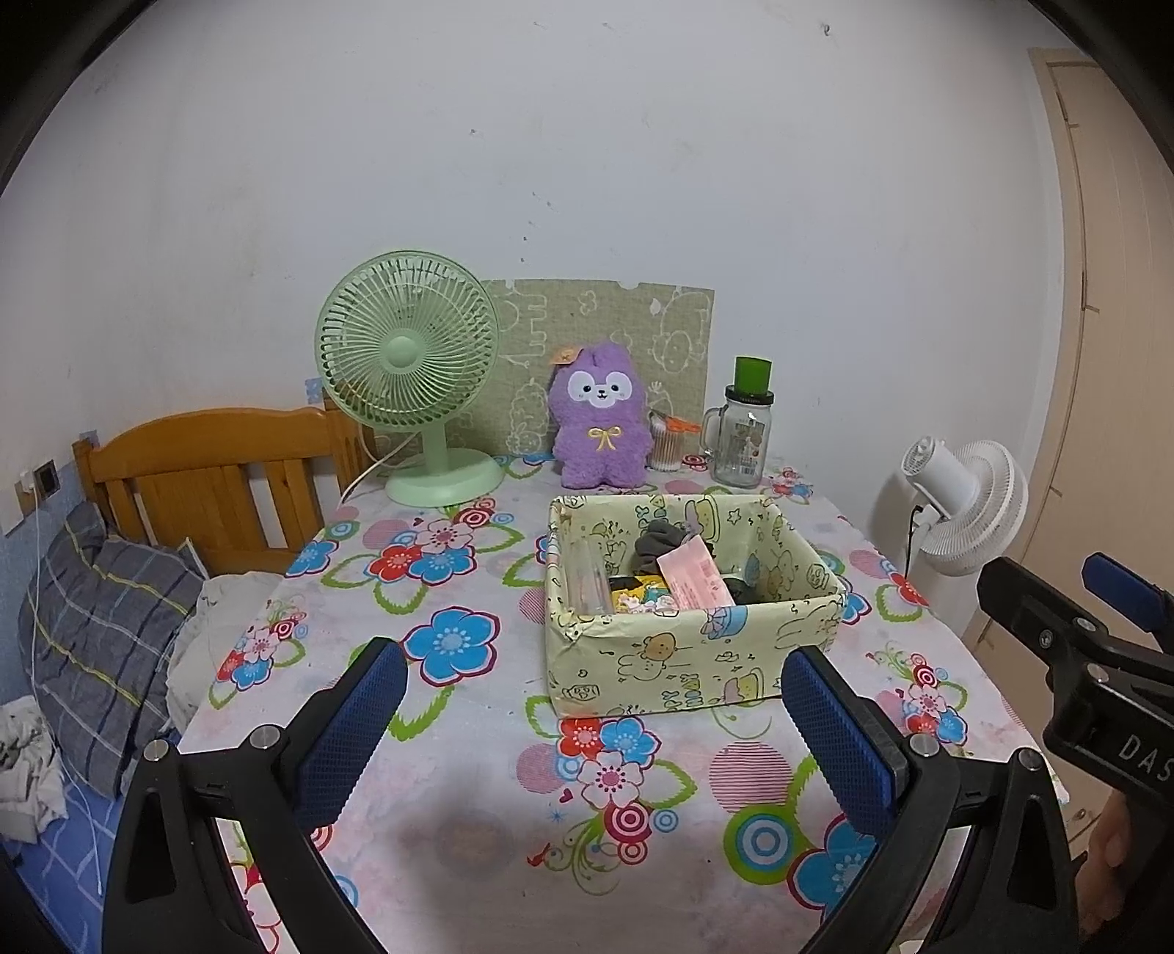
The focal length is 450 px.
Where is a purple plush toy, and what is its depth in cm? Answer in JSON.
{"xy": [596, 395], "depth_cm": 61.1}
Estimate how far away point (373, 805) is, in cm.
21.5
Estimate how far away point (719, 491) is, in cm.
63.0
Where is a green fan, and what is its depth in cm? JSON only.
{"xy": [405, 349], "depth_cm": 42.9}
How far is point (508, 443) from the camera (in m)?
0.734
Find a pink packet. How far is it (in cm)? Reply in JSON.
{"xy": [690, 574], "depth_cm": 33.2}
